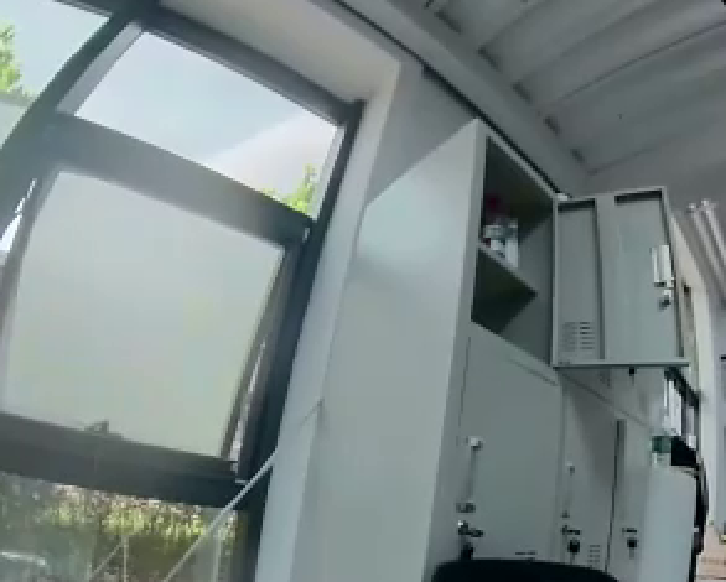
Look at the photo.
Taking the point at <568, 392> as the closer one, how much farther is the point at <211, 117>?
About 0.72 meters.

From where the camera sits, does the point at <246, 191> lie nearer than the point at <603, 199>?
Nope.

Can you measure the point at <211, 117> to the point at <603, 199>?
About 1.31 meters.

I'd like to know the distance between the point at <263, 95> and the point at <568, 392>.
About 1.56 meters.

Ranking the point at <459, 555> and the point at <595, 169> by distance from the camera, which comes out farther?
The point at <595, 169>.

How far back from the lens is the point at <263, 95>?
About 1.56 meters.

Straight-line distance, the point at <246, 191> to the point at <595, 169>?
About 1.87 meters.

